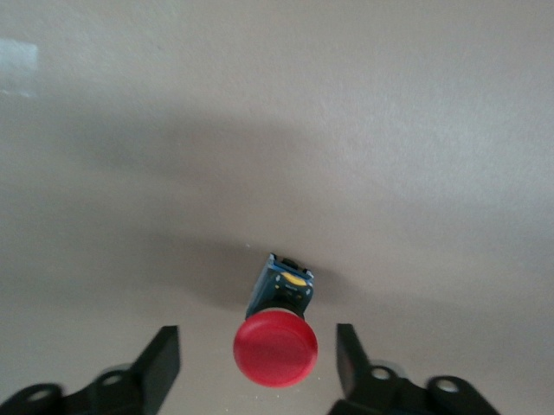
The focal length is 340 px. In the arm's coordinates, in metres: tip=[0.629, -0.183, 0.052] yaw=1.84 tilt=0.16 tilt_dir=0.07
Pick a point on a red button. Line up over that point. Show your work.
Red button: pixel (275, 350)
Where the gripper would land: (258, 337)
Error right in the picture ~ 0.009 m
Error up in the picture ~ 0.004 m
Picture right, in the arm's axes = (cos(yaw), sin(yaw)) = (cos(1.84), sin(1.84)) = (-0.266, 0.964)
Picture up, in the arm's axes = (-sin(yaw), cos(yaw)) = (-0.964, -0.266)
Move = error right * picture right + error up * picture up = 0.009 * (-0.266, 0.964) + 0.004 * (-0.964, -0.266) = (-0.006, 0.008) m
Goal = tip + move = (0.629, -0.183) + (-0.006, 0.008) = (0.623, -0.175) m
Length of the move = sqrt((-0.006)**2 + 0.008**2) = 0.010 m
Lined up already (within 0.02 m)? 0.010 < 0.02, so yes
